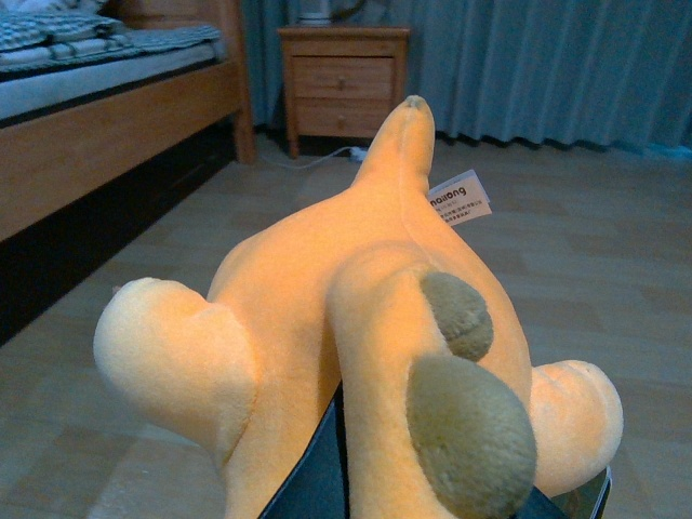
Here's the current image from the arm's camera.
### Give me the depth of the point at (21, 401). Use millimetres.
762 millimetres

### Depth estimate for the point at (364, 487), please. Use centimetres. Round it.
6 centimetres

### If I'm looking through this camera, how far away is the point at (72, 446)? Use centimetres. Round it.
68 centimetres

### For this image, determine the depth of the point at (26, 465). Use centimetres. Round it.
66 centimetres

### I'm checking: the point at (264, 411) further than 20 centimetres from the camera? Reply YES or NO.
NO

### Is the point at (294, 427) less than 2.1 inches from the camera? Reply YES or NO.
NO

